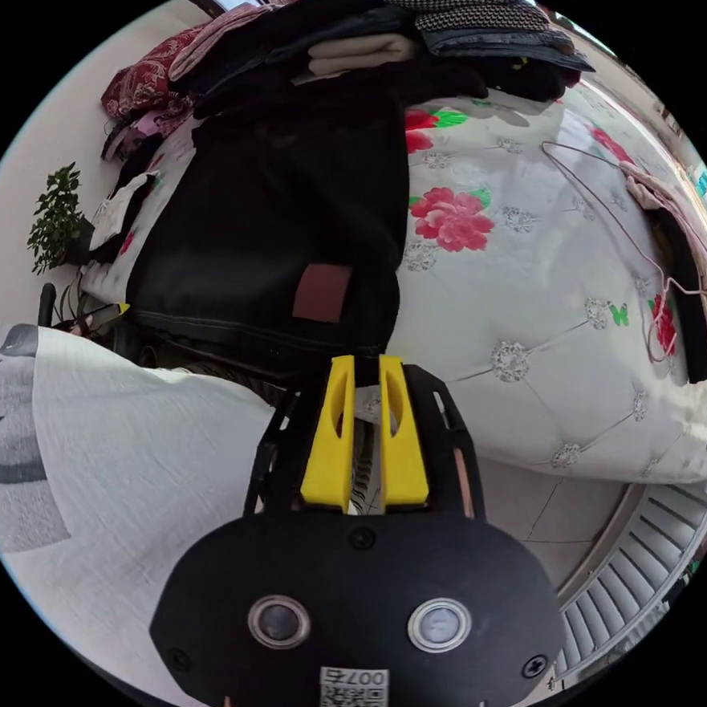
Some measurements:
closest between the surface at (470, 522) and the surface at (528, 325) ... surface at (470, 522)
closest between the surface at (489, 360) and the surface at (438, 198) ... surface at (489, 360)
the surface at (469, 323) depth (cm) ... 18.8
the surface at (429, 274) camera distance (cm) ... 20.2
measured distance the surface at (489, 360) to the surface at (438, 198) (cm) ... 18.3
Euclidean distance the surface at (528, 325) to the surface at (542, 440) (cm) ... 11.3
